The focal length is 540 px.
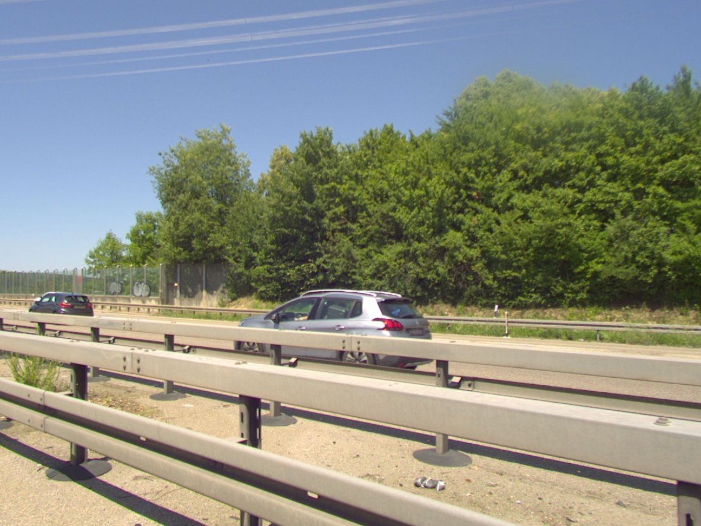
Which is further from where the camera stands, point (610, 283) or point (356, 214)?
point (356, 214)

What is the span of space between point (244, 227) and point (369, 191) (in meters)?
10.4

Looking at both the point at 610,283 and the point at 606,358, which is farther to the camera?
the point at 610,283

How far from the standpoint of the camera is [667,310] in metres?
25.7

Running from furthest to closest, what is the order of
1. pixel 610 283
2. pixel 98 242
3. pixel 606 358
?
1. pixel 98 242
2. pixel 610 283
3. pixel 606 358

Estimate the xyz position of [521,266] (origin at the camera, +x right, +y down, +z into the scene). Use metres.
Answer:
(8.35, 0.17, 28.00)

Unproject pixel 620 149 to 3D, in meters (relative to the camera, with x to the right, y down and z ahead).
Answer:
(12.82, -5.28, 27.96)

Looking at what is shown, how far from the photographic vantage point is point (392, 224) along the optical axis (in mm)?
32025

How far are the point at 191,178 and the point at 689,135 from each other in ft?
99.1

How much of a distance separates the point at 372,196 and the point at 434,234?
5.12 m

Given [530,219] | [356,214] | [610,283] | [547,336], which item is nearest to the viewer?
[547,336]

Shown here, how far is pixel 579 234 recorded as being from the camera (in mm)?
26641

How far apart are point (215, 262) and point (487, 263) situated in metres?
20.2

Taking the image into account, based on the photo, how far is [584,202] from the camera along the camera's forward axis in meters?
28.4

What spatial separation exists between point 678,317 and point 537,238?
659 cm

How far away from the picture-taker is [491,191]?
101ft

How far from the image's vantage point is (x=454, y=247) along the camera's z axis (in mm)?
28931

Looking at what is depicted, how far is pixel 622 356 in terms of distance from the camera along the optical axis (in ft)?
12.9

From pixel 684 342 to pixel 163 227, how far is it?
1486 inches

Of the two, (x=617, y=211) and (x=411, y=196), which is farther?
(x=411, y=196)

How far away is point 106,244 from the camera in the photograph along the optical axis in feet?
165

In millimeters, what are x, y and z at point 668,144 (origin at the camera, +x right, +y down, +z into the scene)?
(14286, -5245, 26731)

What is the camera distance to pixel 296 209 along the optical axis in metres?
32.4
